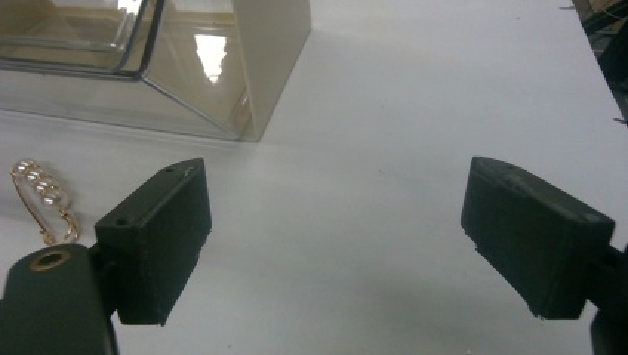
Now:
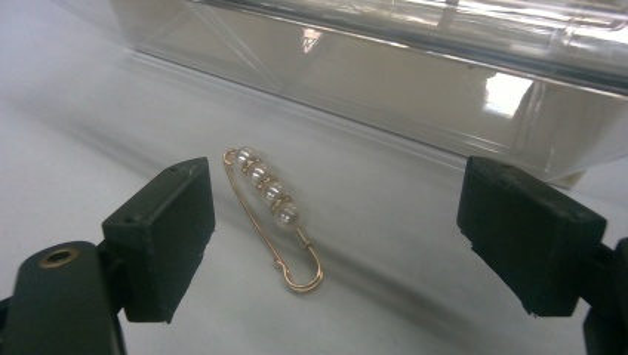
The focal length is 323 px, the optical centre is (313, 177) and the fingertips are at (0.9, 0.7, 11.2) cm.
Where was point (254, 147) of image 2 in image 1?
[36, 158]
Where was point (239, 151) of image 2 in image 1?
[19, 163]
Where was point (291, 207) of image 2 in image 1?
[55, 192]
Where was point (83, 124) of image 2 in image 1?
out of view
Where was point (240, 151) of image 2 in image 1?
[20, 162]
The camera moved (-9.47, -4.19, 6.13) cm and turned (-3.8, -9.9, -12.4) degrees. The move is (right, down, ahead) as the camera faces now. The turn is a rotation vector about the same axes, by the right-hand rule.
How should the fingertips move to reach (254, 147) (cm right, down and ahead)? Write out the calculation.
Same point in image 1: (36, 158)
Lens distortion: small
Without the rotation = (36, 158) rotated by (3.8, 9.9, 12.4) degrees = (130, 93)
Parallax in x = 130 - 254 = -124 px
Pixels from centre = 130 - 313 = -183 px
Depth = (focal length * move right - pixels from centre * move ahead) / parallax = (323 * (-9.47) - (-183) * 6.13) / (-124) = (-3058.81 - (-1121.79)) / (-124) = -1937.02 / (-124) = 15.6 cm
Right of the camera = (x - centre x) * depth / focal length = (254 - 313) * 15.6 / 323 = -2.8 cm
Down from the camera = (y - centre y) * depth / focal length = (147 - 177) * 15.6 / 323 = -1.4 cm
Offset = (right, down, depth) - fingertips = (-2.8, -1.4, 15.6) - (0.9, 0.7, 11.2) = (-3.7, -2.1, 4.4) cm
Between the fingers? no
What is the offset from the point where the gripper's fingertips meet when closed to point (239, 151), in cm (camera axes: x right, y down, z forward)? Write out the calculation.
Same point in image 1: (19, 163)
Lens distortion: small
Without the rotation = (19, 163) rotated by (3.8, 9.9, 12.4) degrees = (116, 94)
Parallax in x = 116 - 239 = -123 px
Pixels from centre = 116 - 313 = -197 px
Depth = (focal length * move right - pixels from centre * move ahead) / parallax = (323 * (-9.47) - (-197) * 6.13) / (-123) = (-3058.81 - (-1207.61)) / (-123) = -1851.2 / (-123) = 15.1 cm
Right of the camera = (x - centre x) * depth / focal length = (239 - 313) * 15.1 / 323 = -3.5 cm
Down from the camera = (y - centre y) * depth / focal length = (151 - 177) * 15.1 / 323 = -1.2 cm
Offset = (right, down, depth) - fingertips = (-3.5, -1.2, 15.1) - (0.9, 0.7, 11.2) = (-4.4, -1.9, 3.9) cm
Between the fingers? no
